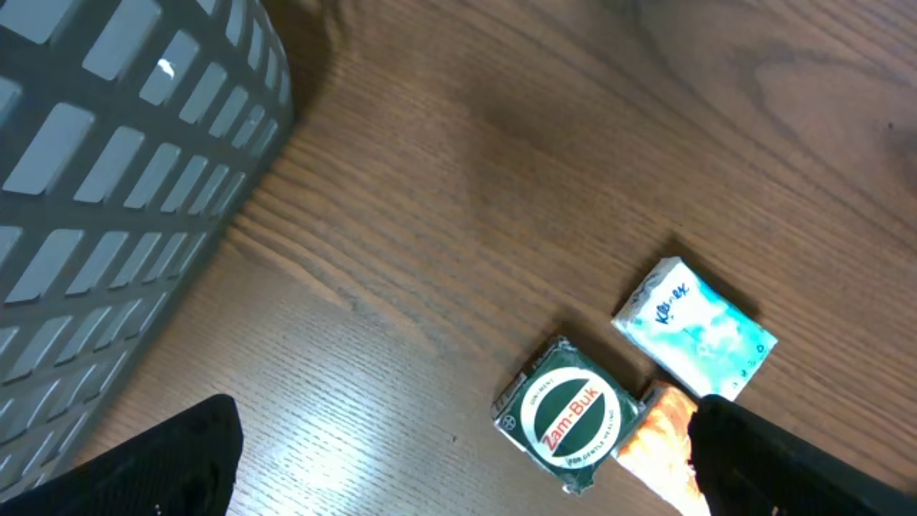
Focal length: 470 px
the green Zam-Buk tin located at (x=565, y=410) left/right of gripper:
right
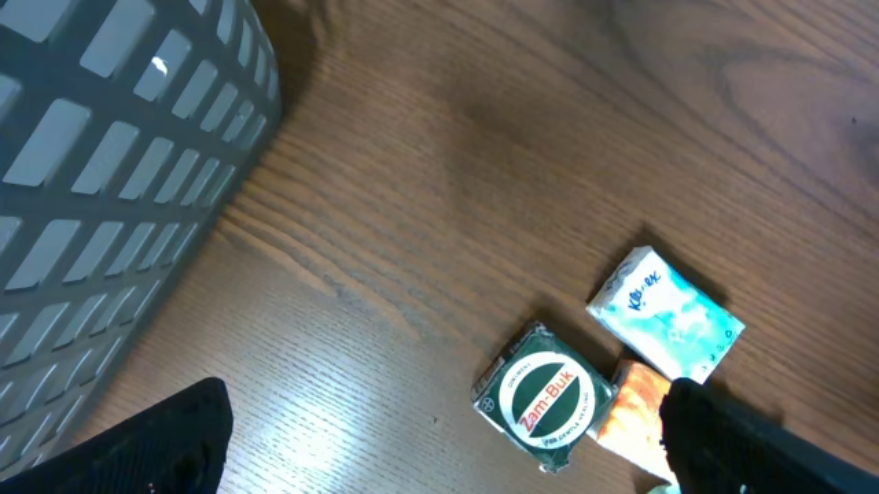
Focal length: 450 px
the green Zam-Buk tin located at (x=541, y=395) left/right of gripper:
right
